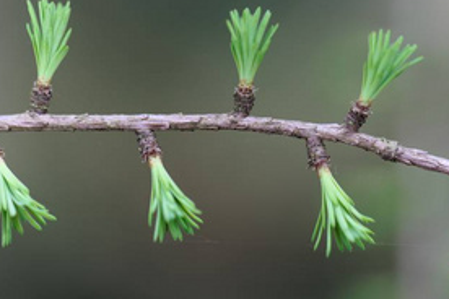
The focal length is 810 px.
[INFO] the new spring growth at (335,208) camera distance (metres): 0.132
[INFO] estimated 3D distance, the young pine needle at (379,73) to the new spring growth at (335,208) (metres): 0.023
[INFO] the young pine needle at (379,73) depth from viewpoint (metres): 0.134
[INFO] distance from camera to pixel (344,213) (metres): 0.131
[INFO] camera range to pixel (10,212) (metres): 0.127
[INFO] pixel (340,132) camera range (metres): 0.136
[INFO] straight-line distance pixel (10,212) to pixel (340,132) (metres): 0.055
